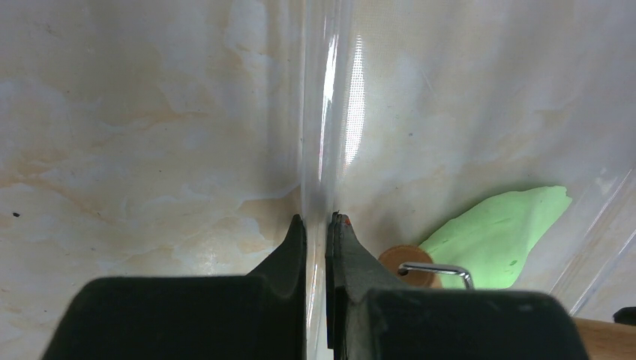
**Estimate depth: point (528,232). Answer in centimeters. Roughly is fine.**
20

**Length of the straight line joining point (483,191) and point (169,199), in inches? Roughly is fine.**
6

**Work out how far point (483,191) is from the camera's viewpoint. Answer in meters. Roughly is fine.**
0.18

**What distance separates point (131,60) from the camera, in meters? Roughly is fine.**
0.10

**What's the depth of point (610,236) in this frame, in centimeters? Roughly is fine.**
26

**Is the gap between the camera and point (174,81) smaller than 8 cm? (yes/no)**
No.

